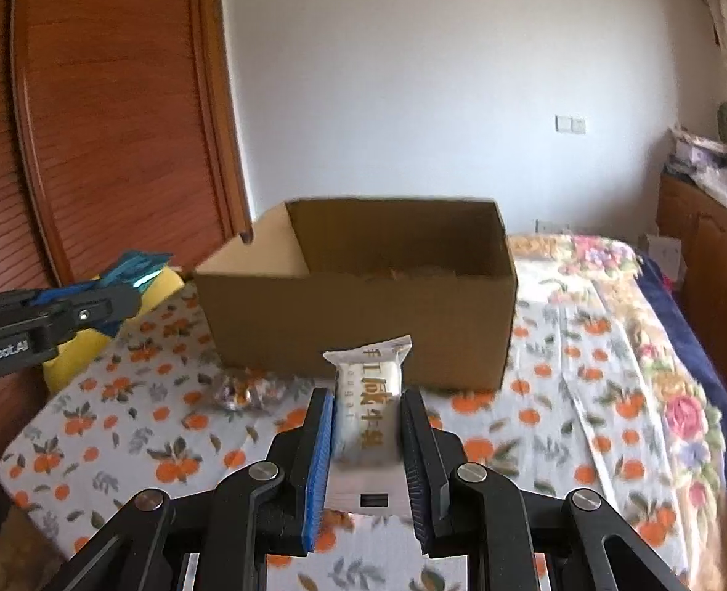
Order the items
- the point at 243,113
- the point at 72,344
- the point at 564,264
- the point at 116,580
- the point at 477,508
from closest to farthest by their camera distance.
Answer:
the point at 116,580 < the point at 477,508 < the point at 72,344 < the point at 564,264 < the point at 243,113

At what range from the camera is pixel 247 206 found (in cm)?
229.1

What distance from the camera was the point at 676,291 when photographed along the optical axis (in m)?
1.40

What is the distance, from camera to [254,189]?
232.8 centimetres

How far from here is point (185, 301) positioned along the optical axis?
1.831ft

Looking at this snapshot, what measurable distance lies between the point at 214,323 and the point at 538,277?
0.99 metres

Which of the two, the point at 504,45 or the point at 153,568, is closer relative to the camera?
the point at 153,568

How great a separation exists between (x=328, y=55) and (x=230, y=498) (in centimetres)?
220.9

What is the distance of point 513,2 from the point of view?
1.40 m

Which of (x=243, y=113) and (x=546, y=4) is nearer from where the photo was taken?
(x=546, y=4)

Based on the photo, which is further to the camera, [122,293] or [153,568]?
[122,293]

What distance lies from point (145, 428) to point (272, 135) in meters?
2.13

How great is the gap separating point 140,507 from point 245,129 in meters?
2.44

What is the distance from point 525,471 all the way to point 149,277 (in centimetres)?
29.6

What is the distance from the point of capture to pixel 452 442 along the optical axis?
0.298 feet

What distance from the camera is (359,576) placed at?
20.0 cm

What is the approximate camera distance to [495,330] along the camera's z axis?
0.30 meters

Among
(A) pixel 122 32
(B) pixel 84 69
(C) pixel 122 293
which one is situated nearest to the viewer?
(C) pixel 122 293

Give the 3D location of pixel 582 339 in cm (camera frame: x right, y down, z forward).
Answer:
(25.7, 5.1, 39.1)

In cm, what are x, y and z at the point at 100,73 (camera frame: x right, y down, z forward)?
(-67.5, -57.3, 67.3)

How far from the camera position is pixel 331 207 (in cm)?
52.7

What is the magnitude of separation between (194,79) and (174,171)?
336 mm

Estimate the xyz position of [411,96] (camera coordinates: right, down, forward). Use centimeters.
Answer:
(25.6, -105.8, 181.1)
